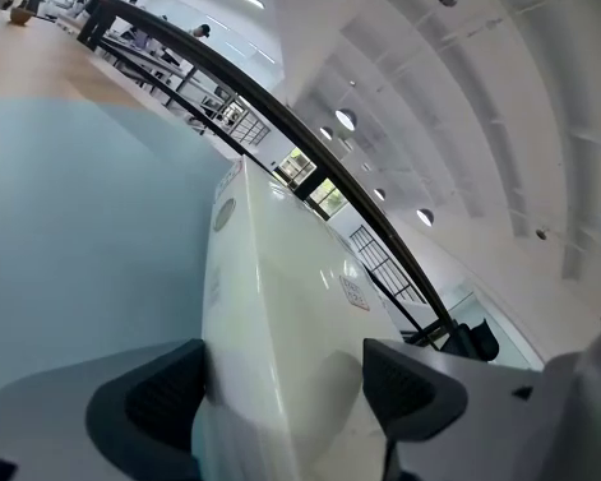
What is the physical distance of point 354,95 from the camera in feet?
13.286

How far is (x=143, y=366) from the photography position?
0.140 ft

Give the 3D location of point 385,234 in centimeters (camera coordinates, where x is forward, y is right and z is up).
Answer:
(88.4, 40.5, 3.3)

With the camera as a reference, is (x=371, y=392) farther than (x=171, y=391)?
Yes

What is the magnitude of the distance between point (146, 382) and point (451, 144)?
4789 mm

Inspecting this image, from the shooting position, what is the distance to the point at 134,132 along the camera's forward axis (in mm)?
283

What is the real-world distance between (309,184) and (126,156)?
64.3cm

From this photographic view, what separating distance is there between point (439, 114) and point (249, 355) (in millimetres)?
4455

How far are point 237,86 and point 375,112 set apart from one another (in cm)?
471.5

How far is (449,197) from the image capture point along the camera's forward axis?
4.290m

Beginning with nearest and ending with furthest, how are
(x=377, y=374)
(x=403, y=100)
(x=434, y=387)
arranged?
(x=434, y=387) → (x=377, y=374) → (x=403, y=100)

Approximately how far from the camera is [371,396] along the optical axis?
0.246ft

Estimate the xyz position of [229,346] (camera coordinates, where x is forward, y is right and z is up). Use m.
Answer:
(0.077, -0.032, -0.048)

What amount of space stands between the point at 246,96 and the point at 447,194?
543.5 cm

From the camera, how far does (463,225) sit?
14.304 ft

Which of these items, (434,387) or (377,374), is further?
(377,374)

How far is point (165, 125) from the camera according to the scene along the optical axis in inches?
16.54

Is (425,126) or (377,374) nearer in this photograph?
(377,374)

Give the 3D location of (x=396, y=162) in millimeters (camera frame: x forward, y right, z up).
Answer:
(4964, 2662, 2171)

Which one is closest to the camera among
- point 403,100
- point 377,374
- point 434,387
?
point 434,387

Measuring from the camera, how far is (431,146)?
11.868 ft

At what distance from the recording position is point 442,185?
424.6 cm

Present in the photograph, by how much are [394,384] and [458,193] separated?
18.256ft
